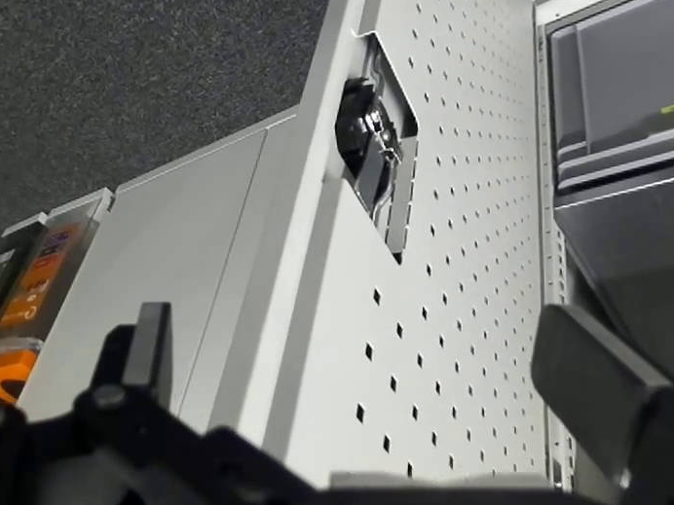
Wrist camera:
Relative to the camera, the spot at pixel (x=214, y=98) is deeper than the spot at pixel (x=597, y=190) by sixty-five centimetres.
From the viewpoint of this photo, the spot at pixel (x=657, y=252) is one hundred nineteen centimetres away.
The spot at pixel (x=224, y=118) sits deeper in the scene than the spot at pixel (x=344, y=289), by one hundred forty-six centimetres.
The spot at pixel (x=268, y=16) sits one hundred fifty-six centimetres from the camera.
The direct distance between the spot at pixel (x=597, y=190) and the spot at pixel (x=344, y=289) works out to eighty-six centimetres.
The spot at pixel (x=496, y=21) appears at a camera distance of ninety-six centimetres.
